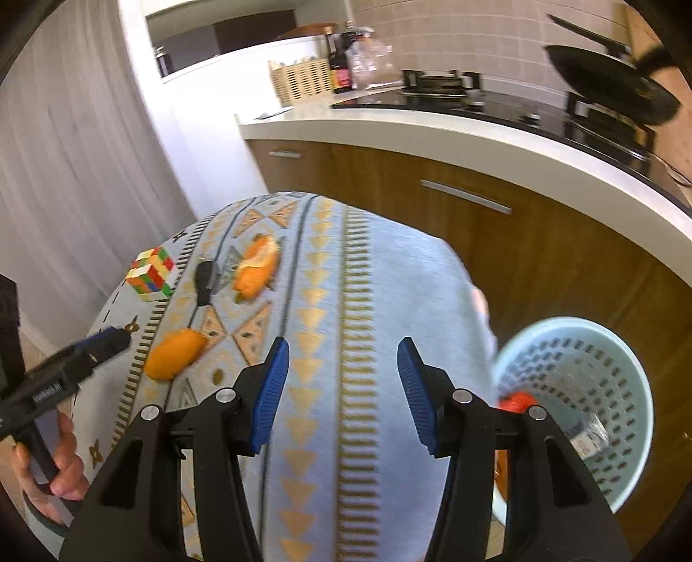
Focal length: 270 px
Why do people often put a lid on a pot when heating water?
A lid traps heat and steam, so the water boils sooner and uses less energy.
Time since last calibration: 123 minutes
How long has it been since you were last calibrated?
123 minutes
So how far away from us is the pale blue perforated basket located at (562, 328) in this picture? No need to be exact.
246 millimetres or so.
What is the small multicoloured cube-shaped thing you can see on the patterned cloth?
It is a puzzle cube, like a Rubik's Cube.
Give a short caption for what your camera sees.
Kitchen with a blue patterned tablecloth
How far does the camera sit from the wooden kitchen counter located at (432, 129)? No need to be exact.
I'd estimate 299 millimetres.
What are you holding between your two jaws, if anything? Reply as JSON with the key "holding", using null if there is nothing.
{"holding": null}
